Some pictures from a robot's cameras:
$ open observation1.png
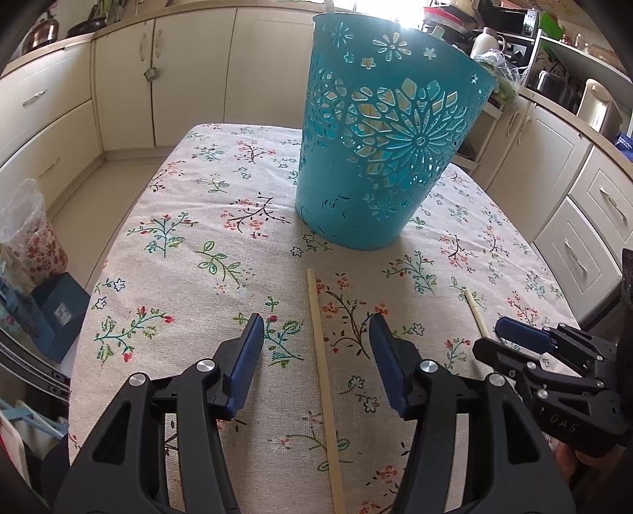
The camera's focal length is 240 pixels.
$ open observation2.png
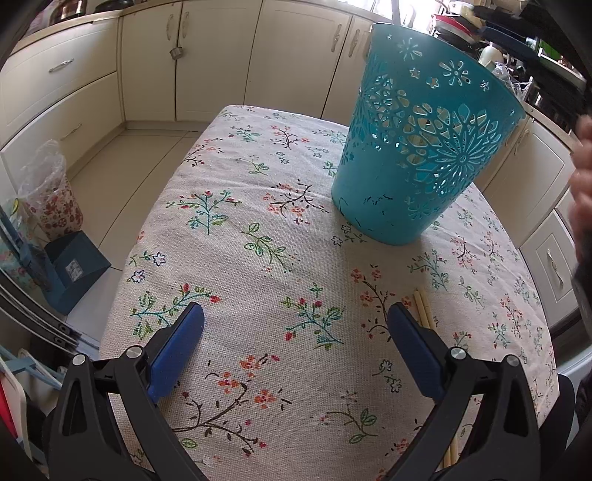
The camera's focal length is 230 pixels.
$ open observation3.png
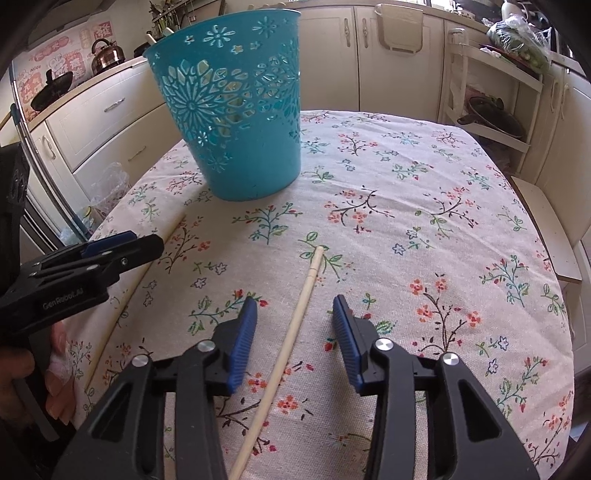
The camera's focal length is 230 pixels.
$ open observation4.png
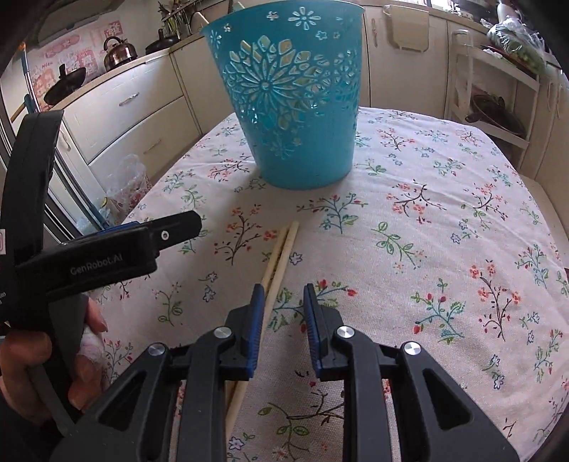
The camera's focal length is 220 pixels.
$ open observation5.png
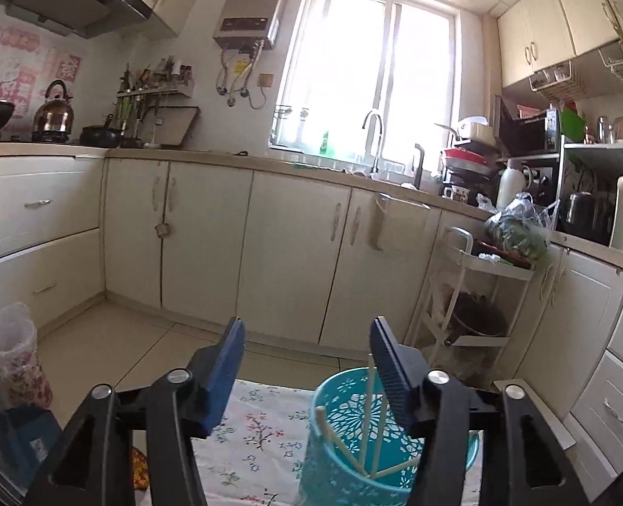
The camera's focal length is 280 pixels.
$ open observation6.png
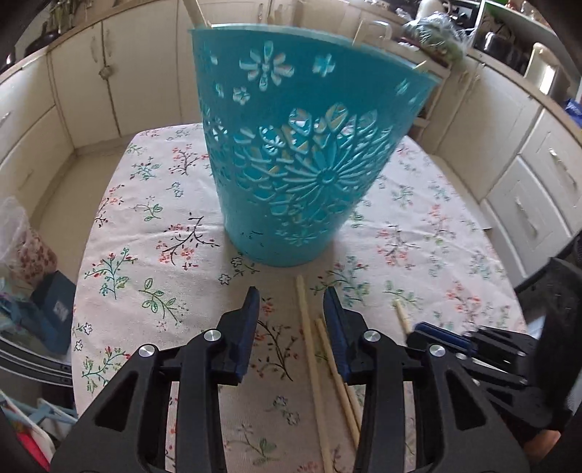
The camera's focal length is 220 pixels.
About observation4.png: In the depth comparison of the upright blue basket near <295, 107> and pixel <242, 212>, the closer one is the upright blue basket near <295, 107>.
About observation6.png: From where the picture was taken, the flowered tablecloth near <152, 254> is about 0.16m away.
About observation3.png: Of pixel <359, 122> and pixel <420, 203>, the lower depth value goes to pixel <420, 203>.
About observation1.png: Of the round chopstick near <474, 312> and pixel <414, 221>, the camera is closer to the round chopstick near <474, 312>.
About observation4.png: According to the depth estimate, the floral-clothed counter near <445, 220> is 0.14m from the camera.
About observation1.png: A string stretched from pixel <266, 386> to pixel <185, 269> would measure 0.09m.
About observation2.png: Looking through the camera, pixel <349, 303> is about 0.14m away.
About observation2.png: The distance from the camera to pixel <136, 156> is 0.84m.
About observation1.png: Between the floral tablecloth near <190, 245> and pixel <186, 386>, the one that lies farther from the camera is the floral tablecloth near <190, 245>.
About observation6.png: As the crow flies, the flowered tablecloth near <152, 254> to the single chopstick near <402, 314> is 0.22m.
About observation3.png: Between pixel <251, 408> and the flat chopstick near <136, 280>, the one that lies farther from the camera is the flat chopstick near <136, 280>.
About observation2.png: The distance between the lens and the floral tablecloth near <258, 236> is 0.16m.
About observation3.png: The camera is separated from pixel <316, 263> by 0.15m.
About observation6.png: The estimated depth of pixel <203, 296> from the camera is 0.15m.
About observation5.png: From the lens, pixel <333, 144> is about 1.51m away.
